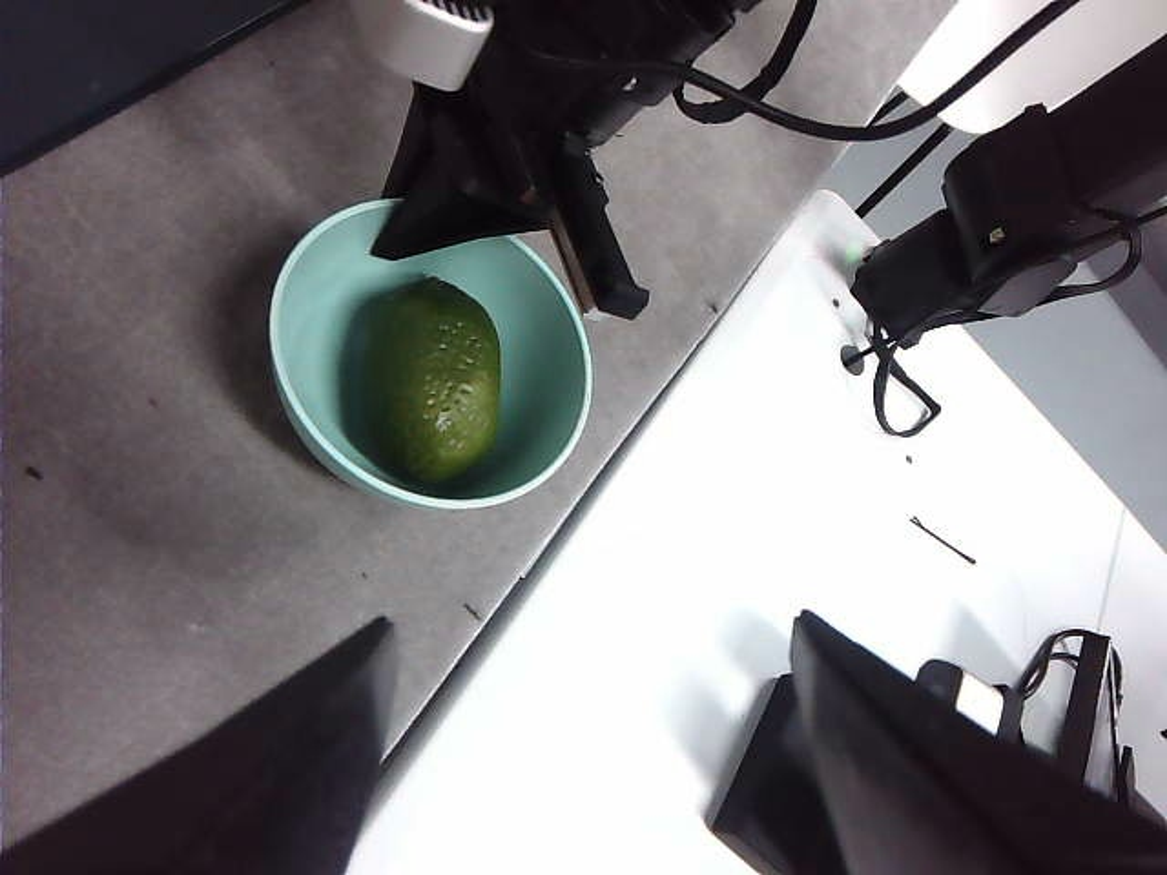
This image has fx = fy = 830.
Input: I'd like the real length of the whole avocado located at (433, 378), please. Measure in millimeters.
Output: That's around 78 mm.
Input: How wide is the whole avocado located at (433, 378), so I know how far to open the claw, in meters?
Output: I'd put it at 0.046 m.
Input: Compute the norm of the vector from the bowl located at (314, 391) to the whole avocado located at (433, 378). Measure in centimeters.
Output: It's about 5.5 cm.
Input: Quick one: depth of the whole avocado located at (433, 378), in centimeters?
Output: Depth: 29.5 cm.
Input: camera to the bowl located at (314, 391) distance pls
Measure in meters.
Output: Around 0.319 m.
